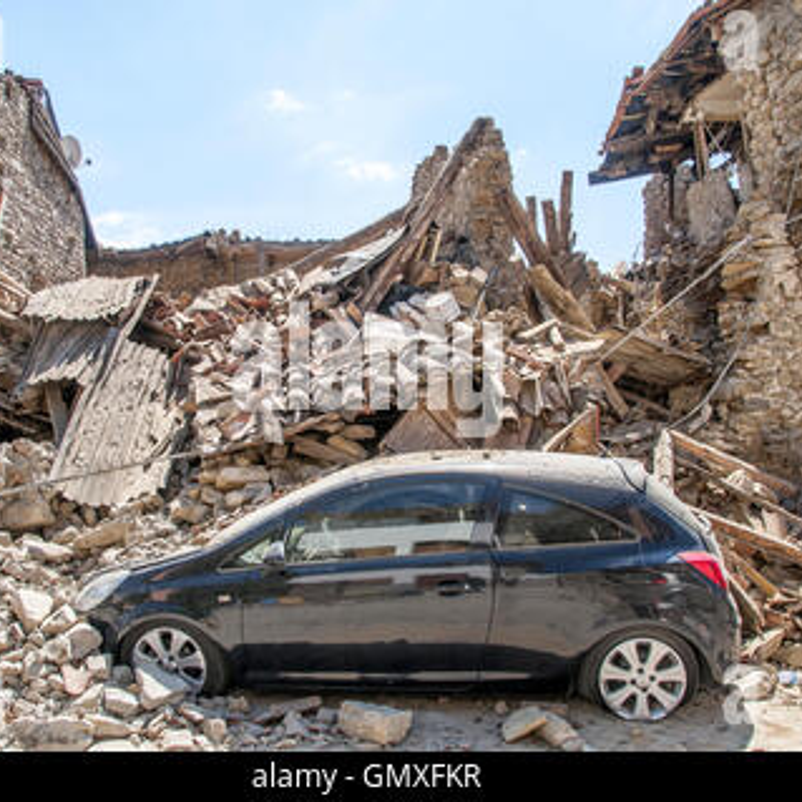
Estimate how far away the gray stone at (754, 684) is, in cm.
475.8
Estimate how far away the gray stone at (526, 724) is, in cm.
407.4
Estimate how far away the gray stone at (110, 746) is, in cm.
401.6
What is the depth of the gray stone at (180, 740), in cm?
405.1
